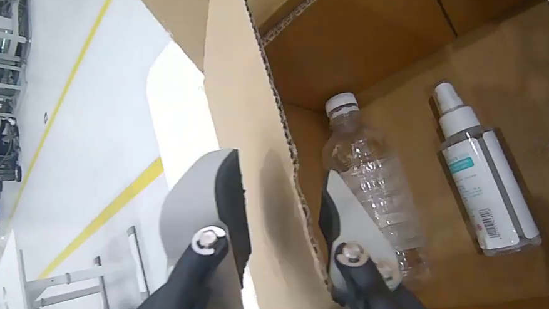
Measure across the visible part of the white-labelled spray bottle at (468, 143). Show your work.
True span ~ 13.8 cm
Opposite edges: (443, 82), (513, 251)
Apparent span = sqrt((513 - 443)**2 + (251 - 82)**2) = 183 px
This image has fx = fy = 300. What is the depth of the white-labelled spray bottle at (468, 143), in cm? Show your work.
Distance from the camera = focal length * true span / apparent span = 300 * 13.8 / 183 = 22.6 cm
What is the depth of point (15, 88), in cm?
382.1
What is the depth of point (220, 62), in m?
0.172
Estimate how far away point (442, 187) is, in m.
0.262
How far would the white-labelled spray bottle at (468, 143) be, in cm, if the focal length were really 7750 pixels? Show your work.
Distance from the camera = focal length * true span / apparent span = 7750 * 13.8 / 183 = 584.4 cm
